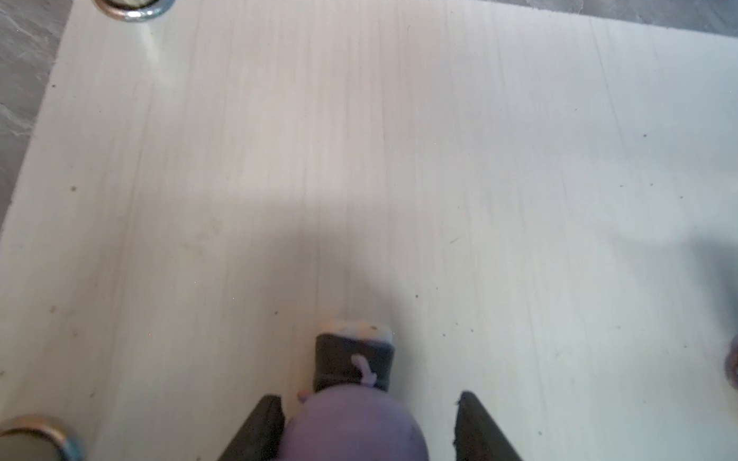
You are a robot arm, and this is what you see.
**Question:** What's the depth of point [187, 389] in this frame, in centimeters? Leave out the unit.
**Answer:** 10.7

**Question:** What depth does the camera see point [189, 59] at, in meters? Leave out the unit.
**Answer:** 0.135

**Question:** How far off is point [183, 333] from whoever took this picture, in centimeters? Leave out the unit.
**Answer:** 11.1

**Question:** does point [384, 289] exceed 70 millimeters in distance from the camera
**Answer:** Yes.

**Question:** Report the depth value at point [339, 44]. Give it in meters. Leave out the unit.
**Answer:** 0.149

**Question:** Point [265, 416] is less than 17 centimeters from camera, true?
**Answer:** Yes.

